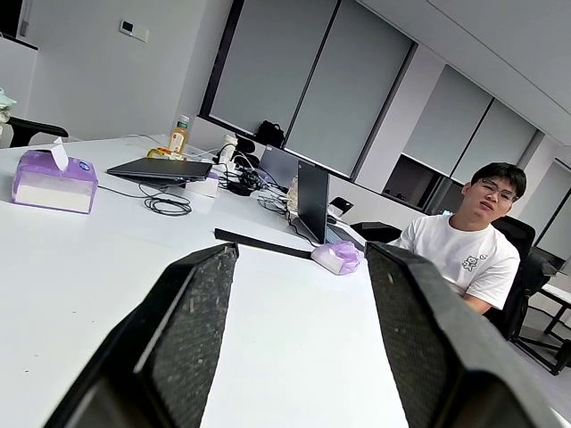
[INFO] nearer to lens (point <432, 249> / point <333, 363>): point <333, 363>
[INFO] depth at point <95, 297>: 0.300 m
[INFO] distance from camera to point <180, 275>: 0.069 m
[INFO] depth to point <456, 235>: 1.189 m
